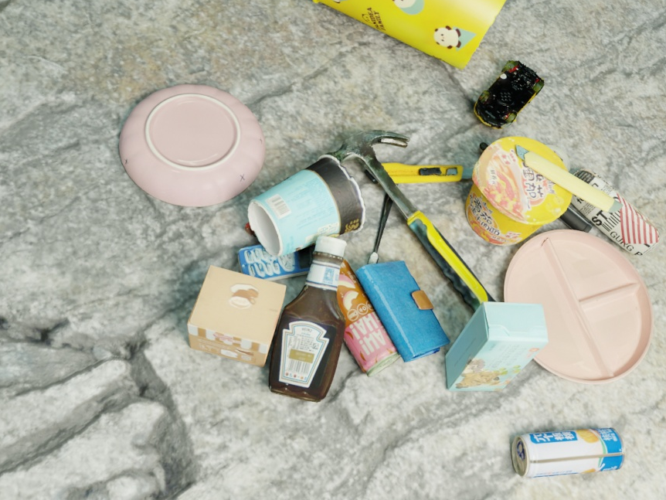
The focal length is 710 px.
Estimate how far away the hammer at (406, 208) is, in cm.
98.0
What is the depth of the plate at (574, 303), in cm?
100.9
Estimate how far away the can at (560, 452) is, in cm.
89.7
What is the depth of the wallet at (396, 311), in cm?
91.0
